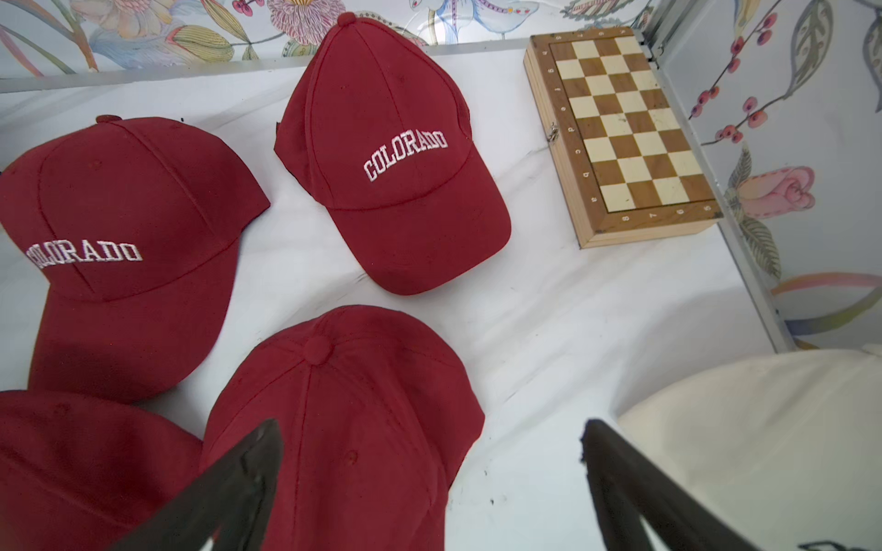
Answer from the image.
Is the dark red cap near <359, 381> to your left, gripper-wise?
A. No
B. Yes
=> B.
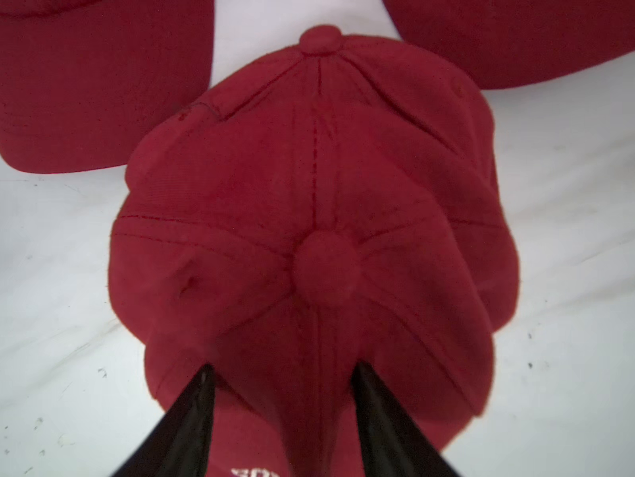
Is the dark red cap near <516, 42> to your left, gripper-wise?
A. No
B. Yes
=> A.
